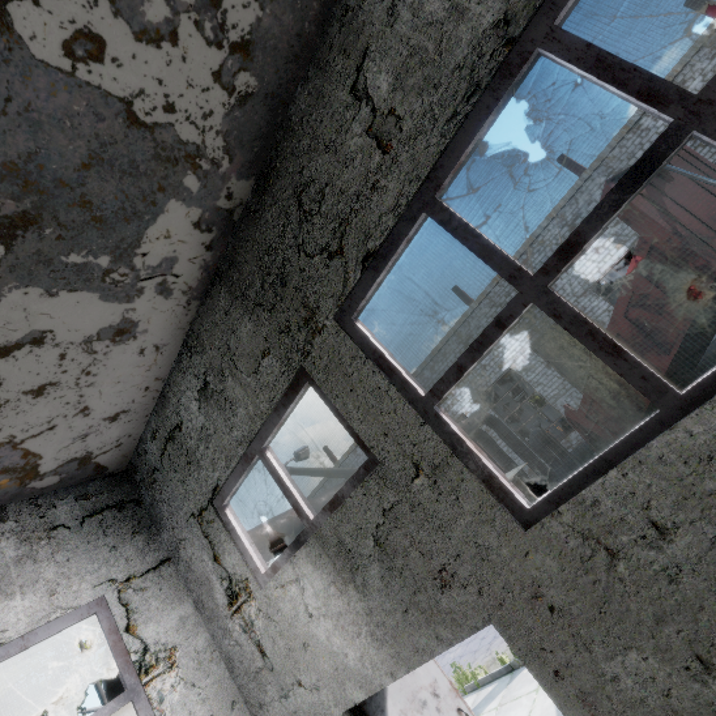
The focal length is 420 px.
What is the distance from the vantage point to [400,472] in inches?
151

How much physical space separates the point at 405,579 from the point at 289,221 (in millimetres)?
3730

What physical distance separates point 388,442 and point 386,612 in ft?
5.63

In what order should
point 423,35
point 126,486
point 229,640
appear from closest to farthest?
point 423,35 < point 229,640 < point 126,486

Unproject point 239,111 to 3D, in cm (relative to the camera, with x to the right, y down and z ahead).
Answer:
(-112, -233, 398)

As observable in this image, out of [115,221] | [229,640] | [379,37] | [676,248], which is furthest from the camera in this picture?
[676,248]

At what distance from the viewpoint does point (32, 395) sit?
186 inches

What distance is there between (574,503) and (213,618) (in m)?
5.34

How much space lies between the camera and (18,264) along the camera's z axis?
3650mm

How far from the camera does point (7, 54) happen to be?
2709 mm

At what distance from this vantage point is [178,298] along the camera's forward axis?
5123 millimetres

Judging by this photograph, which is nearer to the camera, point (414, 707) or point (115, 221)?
point (115, 221)

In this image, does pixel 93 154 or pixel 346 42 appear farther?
pixel 346 42

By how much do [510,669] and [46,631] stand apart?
27.6 feet

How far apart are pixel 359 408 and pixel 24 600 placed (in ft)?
16.6

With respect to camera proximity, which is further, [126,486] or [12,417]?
[126,486]

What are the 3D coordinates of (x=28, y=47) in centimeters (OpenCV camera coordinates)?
(-219, -205, 275)

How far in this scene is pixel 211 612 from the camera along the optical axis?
231 inches

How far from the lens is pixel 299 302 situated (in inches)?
173

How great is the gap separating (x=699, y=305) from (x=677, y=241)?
1359 millimetres

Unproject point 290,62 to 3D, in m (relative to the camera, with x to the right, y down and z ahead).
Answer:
(-0.64, -2.77, 3.97)

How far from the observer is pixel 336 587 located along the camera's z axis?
441 centimetres

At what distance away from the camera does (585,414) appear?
12.0m
